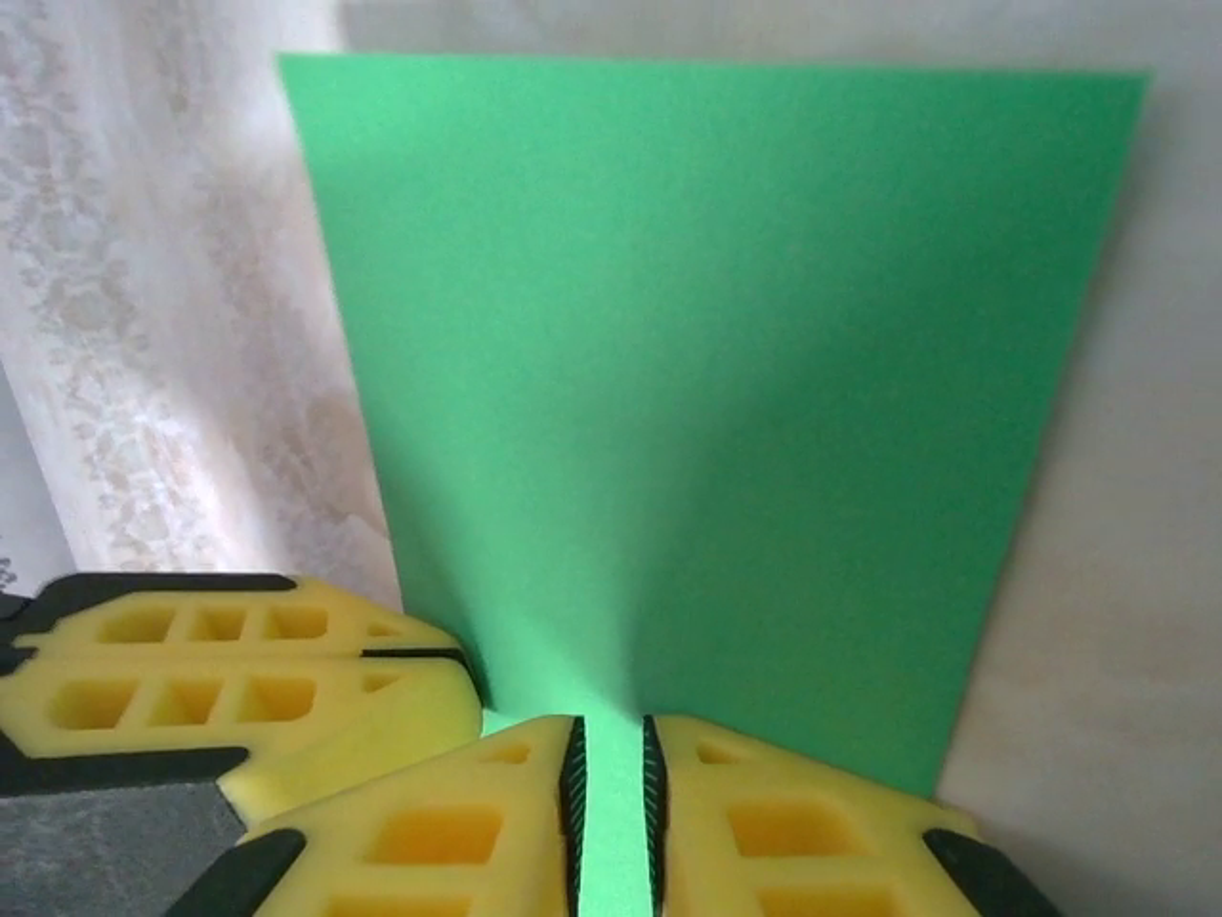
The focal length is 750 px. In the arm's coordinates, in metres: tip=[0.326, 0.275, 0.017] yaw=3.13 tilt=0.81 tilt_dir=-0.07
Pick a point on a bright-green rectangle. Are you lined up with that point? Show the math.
Bright-green rectangle: pixel (726, 365)
Where the gripper would land if it went straight down: (642, 731)
Gap right in the picture: about 0.010 m
Gap up in the picture: about 0.050 m
Picture right, in the arm's axes = (cos(yaw), sin(yaw)) = (cos(3.13), sin(3.13)) = (-1.000, 0.012)
Picture up, in the arm's axes = (-sin(yaw), cos(yaw)) = (-0.012, -1.000)
Move = gap right * picture right + gap up * picture up = 0.010 * (-1.000, 0.012) + 0.050 * (-0.012, -1.000) = (-0.011, -0.050) m
New position = tip + move = (0.326, 0.275) + (-0.011, -0.050) = (0.315, 0.225) m
Length of the move = sqrt((-0.011)^2 + (-0.050)^2) = 0.051 m
Lined up (within 0.02 m)? 0.051 >= 0.02, so no
